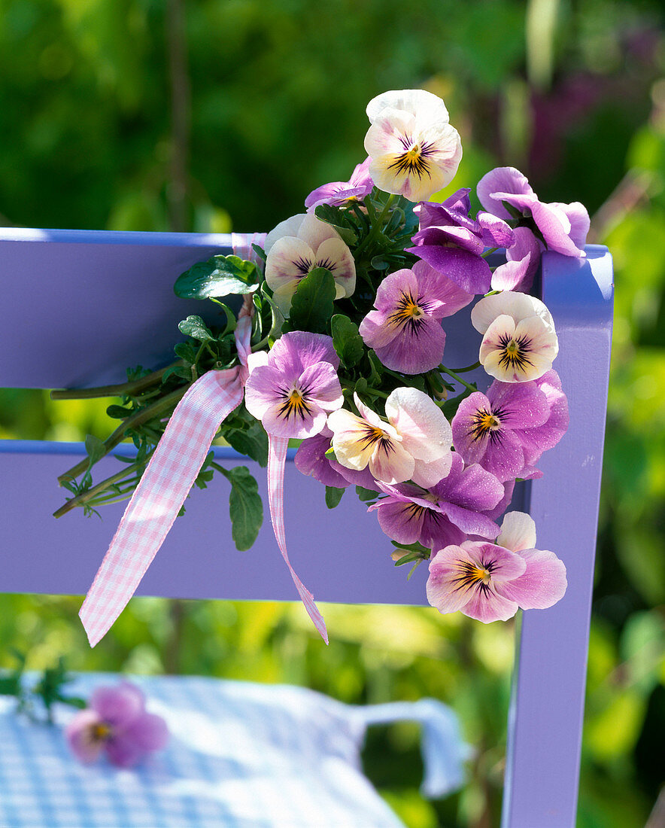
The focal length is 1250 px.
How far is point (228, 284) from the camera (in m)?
0.387
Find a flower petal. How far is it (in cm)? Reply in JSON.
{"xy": [508, 308], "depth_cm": 37.0}
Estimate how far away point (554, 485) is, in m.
0.410
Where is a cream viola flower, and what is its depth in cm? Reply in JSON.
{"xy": [396, 439], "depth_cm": 34.8}
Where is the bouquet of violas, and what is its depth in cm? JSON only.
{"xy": [362, 375], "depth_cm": 38.4}
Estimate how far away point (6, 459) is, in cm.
44.4
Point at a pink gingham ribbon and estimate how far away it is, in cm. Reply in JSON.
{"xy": [179, 482], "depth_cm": 38.4}
